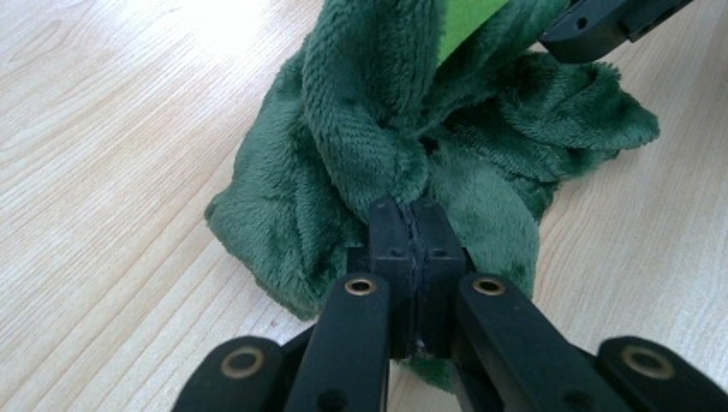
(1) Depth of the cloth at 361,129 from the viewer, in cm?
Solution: 8.8 centimetres
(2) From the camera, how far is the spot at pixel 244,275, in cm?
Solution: 15.4 centimetres
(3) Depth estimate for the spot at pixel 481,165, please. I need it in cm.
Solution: 14.2 centimetres
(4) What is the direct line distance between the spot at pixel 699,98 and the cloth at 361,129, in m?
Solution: 0.193 metres
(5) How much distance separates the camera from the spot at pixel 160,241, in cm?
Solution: 16.2 centimetres
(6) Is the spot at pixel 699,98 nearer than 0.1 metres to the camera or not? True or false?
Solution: False
